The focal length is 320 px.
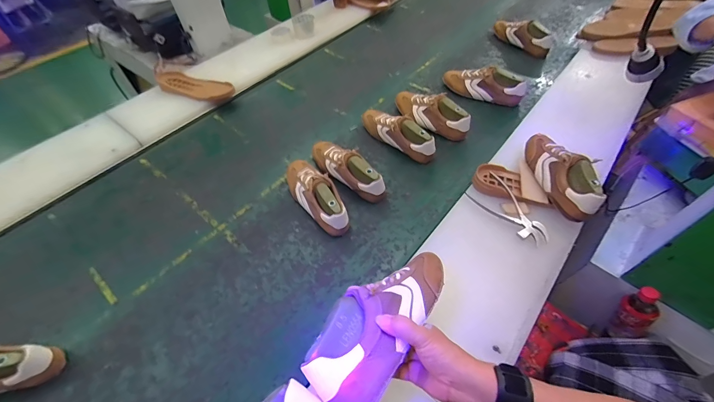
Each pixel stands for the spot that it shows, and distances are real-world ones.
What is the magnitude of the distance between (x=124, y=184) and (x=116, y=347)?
18.33 inches

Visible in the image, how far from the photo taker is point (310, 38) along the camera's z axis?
4.441 ft

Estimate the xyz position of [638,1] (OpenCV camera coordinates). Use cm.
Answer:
(119.2, -84.7, 134.8)

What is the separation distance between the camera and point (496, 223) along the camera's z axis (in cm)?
70.1

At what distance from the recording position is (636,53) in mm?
556

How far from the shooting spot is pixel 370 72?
125.4cm

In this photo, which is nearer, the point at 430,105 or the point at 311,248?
the point at 311,248

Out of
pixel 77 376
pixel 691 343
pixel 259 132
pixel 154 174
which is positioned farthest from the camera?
pixel 259 132

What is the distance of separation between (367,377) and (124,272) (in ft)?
2.21

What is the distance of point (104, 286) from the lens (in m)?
0.71

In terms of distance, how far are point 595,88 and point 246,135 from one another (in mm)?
1139

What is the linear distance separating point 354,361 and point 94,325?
634 millimetres

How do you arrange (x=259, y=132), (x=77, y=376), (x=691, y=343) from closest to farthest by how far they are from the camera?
(x=77, y=376) < (x=691, y=343) < (x=259, y=132)

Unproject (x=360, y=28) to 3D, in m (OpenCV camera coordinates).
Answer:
(0.018, -0.803, 1.479)

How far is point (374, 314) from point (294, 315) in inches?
12.89

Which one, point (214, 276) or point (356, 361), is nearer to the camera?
point (356, 361)

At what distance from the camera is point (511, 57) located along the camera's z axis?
1.29 m

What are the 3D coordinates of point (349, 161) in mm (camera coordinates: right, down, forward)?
(-19, -100, 807)

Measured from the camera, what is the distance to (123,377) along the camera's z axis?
0.60 metres

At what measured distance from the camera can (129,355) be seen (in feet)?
2.04

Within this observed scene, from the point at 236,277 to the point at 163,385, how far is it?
230mm

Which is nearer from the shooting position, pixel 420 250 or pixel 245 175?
pixel 420 250

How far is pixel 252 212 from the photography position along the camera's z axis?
2.734 ft
